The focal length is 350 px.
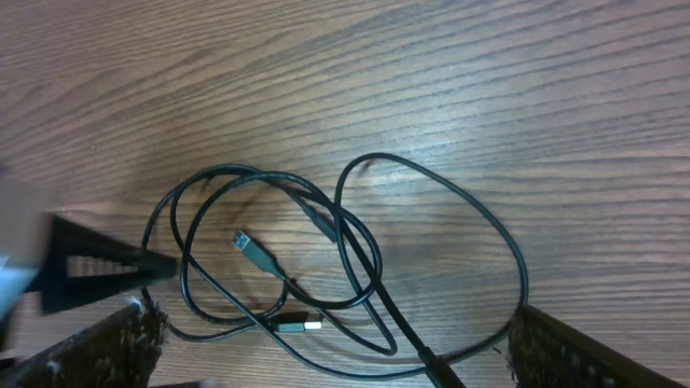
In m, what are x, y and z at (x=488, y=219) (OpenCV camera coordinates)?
(0.101, 0.019, 0.240)

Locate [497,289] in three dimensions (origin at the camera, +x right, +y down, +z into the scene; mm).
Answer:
(108, 68, 242)

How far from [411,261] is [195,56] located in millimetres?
243

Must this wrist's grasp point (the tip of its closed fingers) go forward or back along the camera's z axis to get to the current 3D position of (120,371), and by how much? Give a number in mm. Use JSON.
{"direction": "back", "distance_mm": 21}

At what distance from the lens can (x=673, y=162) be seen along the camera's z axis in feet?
0.70

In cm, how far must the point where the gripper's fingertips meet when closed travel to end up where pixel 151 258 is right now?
16.9

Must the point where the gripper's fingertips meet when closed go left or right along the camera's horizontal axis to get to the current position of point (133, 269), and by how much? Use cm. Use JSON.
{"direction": "left", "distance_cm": 13.3}

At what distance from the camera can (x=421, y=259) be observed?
254mm

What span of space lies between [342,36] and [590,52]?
167 millimetres

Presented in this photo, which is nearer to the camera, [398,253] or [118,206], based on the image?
[398,253]

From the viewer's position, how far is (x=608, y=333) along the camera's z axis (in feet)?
0.74

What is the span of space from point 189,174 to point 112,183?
0.271 feet

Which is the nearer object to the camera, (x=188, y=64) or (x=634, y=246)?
(x=634, y=246)

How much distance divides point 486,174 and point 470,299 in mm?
89

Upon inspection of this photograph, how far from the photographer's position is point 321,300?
273mm

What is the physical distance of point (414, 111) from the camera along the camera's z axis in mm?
252

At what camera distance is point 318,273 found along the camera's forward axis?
0.27 metres

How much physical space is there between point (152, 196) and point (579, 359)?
1.061 feet

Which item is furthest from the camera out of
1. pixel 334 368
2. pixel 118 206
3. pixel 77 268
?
pixel 118 206

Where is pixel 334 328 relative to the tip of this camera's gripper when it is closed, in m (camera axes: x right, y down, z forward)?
(-0.005, 0.071, 0.176)

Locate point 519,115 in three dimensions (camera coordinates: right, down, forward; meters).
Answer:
(0.120, -0.052, 0.235)

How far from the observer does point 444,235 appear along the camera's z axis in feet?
0.82

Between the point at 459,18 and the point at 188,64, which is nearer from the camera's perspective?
the point at 459,18

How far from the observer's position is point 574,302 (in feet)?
0.76

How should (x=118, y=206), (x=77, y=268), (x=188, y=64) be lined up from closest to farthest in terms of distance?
(x=77, y=268) → (x=188, y=64) → (x=118, y=206)

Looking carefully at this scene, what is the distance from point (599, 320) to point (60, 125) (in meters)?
0.47

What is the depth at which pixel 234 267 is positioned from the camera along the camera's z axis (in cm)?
29.1
